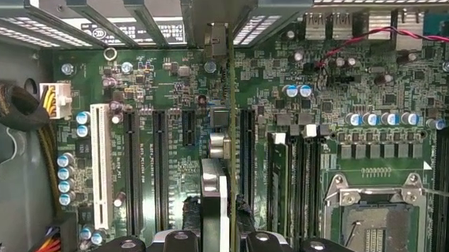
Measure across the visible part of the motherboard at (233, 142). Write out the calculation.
Physical size ~ 28.0 cm
Opposite edges: (57, 127), (444, 162)
Size in pixels = sqrt((444 - 57)**2 + (162 - 127)**2) = 389 px
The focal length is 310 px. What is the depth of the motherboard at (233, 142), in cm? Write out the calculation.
Distance from the camera = focal length * physical size / size in pixels = 310 * 28.0 / 389 = 22.3 cm
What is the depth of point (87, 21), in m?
0.142
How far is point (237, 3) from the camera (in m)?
0.117
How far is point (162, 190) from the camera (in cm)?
22.5
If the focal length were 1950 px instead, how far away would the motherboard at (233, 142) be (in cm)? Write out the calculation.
Distance from the camera = focal length * physical size / size in pixels = 1950 * 28.0 / 389 = 140.4 cm
